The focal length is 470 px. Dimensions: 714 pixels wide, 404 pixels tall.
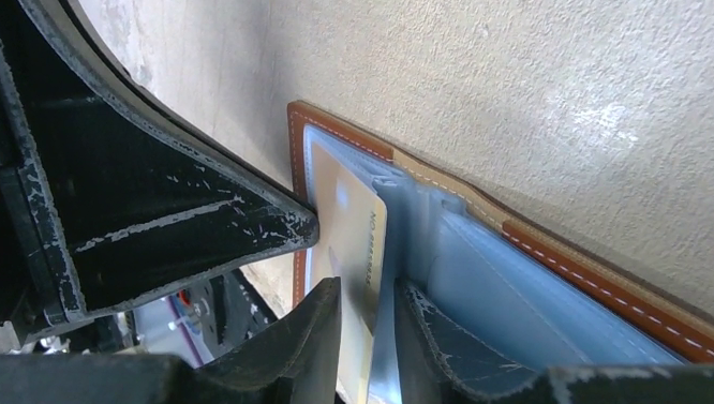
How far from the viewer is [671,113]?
76mm

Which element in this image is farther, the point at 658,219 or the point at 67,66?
the point at 67,66

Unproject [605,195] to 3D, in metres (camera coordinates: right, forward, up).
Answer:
(0.049, 0.090, 0.001)

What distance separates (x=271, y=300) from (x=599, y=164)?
0.21 metres

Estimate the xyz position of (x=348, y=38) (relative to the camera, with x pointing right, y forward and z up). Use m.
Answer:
(-0.002, 0.137, 0.048)

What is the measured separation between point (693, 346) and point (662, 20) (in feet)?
0.19

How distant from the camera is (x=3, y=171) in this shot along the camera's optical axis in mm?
115

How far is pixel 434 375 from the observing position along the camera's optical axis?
0.07 metres

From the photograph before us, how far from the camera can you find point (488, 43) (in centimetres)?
10.1

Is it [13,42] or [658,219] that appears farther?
[13,42]

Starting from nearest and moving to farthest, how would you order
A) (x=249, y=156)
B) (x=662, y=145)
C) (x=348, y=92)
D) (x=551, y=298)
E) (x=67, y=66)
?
(x=662, y=145)
(x=551, y=298)
(x=67, y=66)
(x=348, y=92)
(x=249, y=156)

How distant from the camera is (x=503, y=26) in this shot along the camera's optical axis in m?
0.10

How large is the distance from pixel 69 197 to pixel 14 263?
0.02 meters

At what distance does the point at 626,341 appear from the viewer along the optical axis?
0.09 m

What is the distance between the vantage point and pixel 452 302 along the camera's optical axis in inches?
4.94

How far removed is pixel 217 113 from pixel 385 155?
0.429 feet

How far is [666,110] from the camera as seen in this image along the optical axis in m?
0.08

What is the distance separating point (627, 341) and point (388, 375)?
87 mm

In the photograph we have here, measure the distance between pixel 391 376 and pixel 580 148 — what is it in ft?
0.34

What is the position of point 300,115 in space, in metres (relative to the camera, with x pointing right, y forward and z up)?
(-0.020, 0.168, 0.031)

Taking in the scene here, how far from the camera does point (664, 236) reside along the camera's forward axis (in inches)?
3.26

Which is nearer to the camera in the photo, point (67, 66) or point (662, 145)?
point (662, 145)

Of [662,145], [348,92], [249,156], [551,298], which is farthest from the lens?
[249,156]
